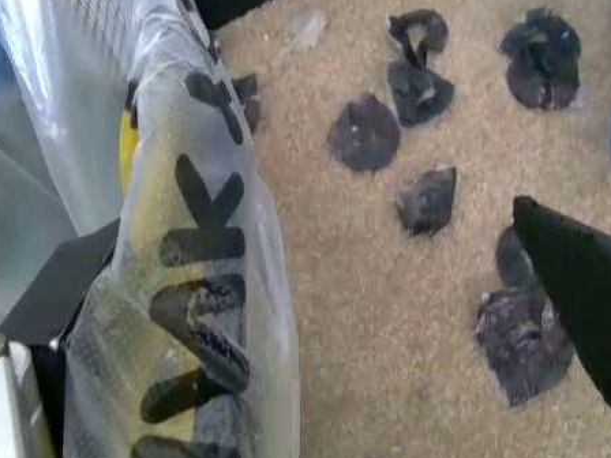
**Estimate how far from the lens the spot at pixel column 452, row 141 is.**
38.1 cm

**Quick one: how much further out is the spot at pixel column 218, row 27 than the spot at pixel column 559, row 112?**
10.1 cm

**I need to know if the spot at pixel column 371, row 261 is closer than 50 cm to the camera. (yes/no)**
Yes

